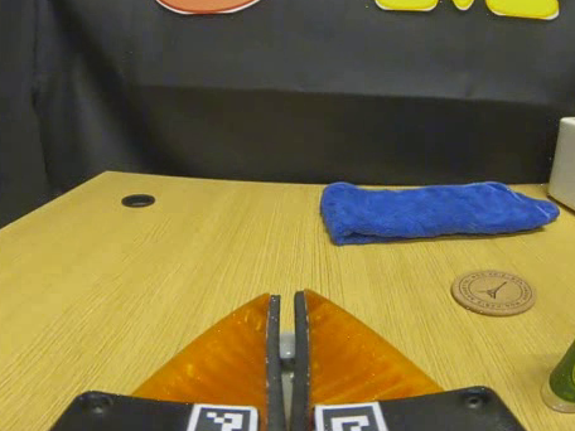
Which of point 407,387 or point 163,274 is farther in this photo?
point 163,274

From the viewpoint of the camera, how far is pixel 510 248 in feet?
1.44

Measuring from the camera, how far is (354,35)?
23.18 inches

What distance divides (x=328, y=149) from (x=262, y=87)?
0.16m

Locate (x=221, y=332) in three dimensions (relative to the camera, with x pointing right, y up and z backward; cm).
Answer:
(-2.1, -4.4, -12.7)

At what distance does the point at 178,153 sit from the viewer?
2.393 ft

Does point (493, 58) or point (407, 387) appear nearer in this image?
point (407, 387)

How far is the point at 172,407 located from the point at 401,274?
1.190ft

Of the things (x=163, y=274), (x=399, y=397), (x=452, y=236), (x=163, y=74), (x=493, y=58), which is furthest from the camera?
(x=163, y=74)

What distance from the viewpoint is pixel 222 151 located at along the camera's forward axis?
710mm

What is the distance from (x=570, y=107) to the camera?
55.7 centimetres

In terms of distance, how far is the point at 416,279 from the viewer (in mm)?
397

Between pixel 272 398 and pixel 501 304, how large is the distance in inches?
12.31

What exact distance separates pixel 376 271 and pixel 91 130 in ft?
2.16

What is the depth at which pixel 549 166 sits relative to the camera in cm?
62.3

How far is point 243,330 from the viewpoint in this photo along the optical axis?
0.13 metres

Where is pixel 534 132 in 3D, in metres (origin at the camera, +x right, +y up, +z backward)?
(0.431, 0.140, -0.594)

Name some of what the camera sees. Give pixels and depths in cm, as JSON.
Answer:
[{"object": "round coaster", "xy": [493, 291], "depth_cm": 35.0}]
